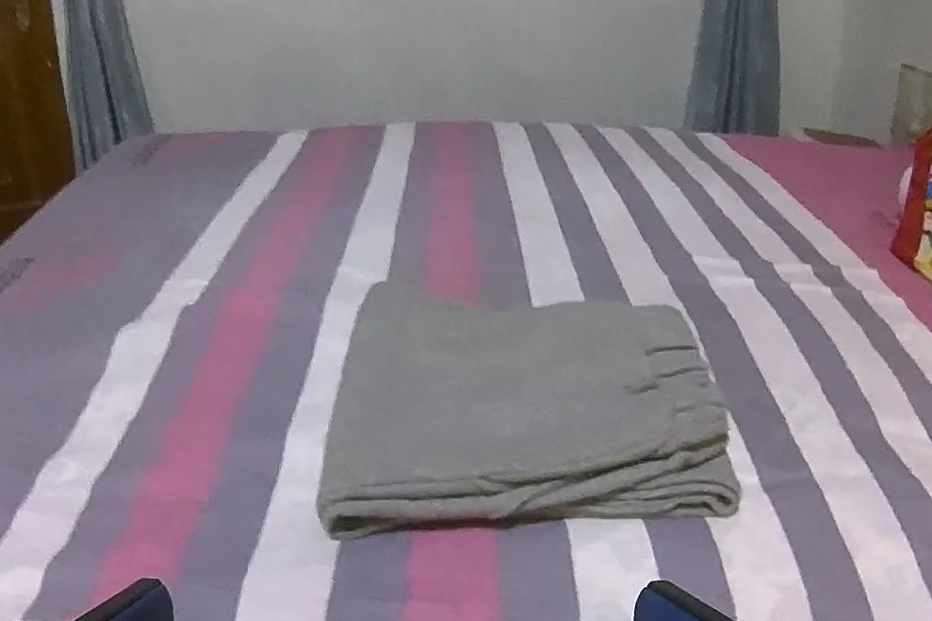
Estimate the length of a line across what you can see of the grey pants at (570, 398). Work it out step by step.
True span ≈ 32.3 cm
Edges: (333, 412), (720, 390)
Apparent span = √((720 − 333)² + (412 − 390)²) = 388 px
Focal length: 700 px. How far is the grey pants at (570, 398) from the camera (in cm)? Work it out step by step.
Depth = focal length × true span / apparent span = 700 × 32.3 / 388 = 58.3 cm
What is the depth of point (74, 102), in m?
1.648
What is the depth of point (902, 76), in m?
1.306
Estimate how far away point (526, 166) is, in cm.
107.6
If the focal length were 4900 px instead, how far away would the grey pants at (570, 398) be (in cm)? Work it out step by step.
Depth = focal length × true span / apparent span = 4900 × 32.3 / 388 = 407.9 cm
